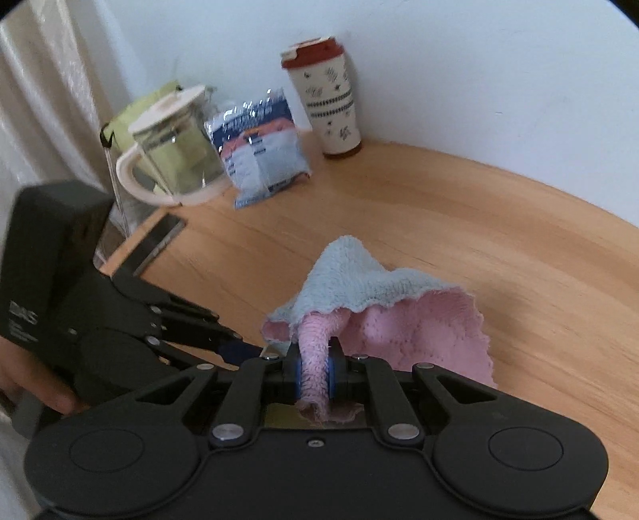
[request] How far from the camera would you say the cloth at (380,304) is? [m]
[reply] Around 0.127m.
